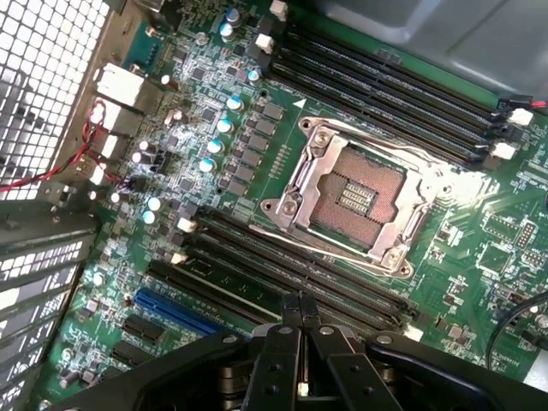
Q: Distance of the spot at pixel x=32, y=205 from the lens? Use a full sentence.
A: From where the picture was taken, the spot at pixel x=32, y=205 is about 184 mm away.
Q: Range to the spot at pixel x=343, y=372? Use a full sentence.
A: The camera sees the spot at pixel x=343, y=372 at a depth of 83 mm.
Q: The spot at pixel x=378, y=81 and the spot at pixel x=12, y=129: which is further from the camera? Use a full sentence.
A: Out of the spot at pixel x=378, y=81 and the spot at pixel x=12, y=129, the one further from the camera is the spot at pixel x=378, y=81.
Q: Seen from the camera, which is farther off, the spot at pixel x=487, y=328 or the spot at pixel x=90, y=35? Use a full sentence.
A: Between the spot at pixel x=487, y=328 and the spot at pixel x=90, y=35, the one lying at greater depth is the spot at pixel x=487, y=328.
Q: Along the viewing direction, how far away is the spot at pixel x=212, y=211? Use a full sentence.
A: Along the camera's viewing axis, the spot at pixel x=212, y=211 is 207 mm out.
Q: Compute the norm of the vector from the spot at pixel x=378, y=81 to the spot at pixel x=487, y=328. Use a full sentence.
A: Measured point to point, the spot at pixel x=378, y=81 and the spot at pixel x=487, y=328 are 165 mm apart.
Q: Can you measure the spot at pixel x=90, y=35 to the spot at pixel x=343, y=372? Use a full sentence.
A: The distance separating the spot at pixel x=90, y=35 and the spot at pixel x=343, y=372 is roughly 191 mm.
